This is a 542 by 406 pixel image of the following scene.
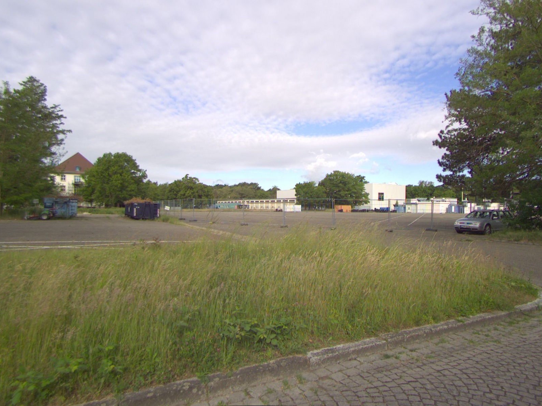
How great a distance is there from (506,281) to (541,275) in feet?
7.40

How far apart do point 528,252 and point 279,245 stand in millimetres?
9669

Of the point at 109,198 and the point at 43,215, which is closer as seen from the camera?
the point at 43,215

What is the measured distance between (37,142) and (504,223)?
104 ft

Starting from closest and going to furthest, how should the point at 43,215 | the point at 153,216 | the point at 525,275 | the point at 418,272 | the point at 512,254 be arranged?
the point at 418,272, the point at 525,275, the point at 512,254, the point at 43,215, the point at 153,216

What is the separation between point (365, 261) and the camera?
5.47 m

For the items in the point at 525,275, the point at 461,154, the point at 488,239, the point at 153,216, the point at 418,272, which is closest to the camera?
the point at 418,272

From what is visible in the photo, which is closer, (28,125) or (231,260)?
(231,260)

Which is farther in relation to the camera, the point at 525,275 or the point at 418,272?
the point at 525,275

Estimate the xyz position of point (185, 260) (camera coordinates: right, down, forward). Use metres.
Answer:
(-1.74, 1.12, 6.72)

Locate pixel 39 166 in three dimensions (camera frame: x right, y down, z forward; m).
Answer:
(-16.21, -2.43, 22.80)

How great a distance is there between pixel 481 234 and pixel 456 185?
240 inches

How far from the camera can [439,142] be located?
84.1 feet

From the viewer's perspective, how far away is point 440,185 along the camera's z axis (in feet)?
84.6

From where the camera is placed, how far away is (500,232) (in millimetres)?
17552

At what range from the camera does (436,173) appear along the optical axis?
1006 inches

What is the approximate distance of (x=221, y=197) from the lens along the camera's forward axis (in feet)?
89.0

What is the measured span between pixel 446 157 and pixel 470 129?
437 cm

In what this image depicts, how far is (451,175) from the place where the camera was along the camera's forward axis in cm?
2460

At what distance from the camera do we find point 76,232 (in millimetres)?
14075

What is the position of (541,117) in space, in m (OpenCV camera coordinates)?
(13.06, -3.99, 16.68)

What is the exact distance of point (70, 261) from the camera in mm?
5815

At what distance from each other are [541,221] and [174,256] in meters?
18.7
